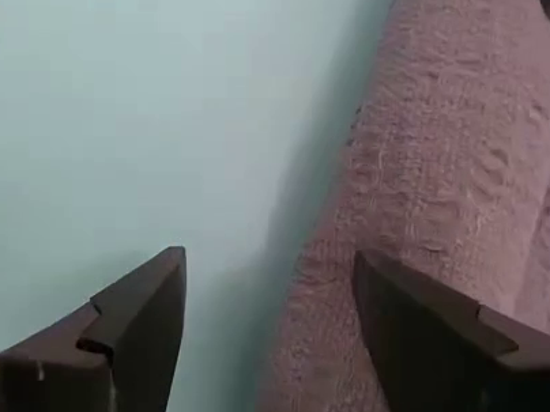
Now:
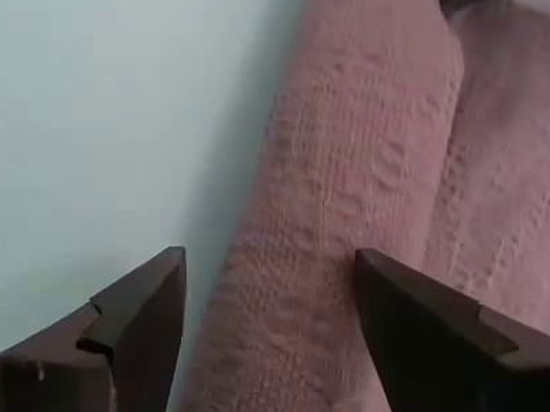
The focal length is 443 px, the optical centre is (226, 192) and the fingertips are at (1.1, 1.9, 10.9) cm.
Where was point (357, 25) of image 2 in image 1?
[452, 31]
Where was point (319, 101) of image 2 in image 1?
[409, 111]
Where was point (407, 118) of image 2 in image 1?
[511, 124]
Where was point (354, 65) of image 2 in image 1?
[450, 73]
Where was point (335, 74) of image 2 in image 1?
[428, 82]
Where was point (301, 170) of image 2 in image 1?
[389, 184]
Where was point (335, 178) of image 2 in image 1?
[426, 189]
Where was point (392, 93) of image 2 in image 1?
[494, 99]
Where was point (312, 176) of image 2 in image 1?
[401, 189]
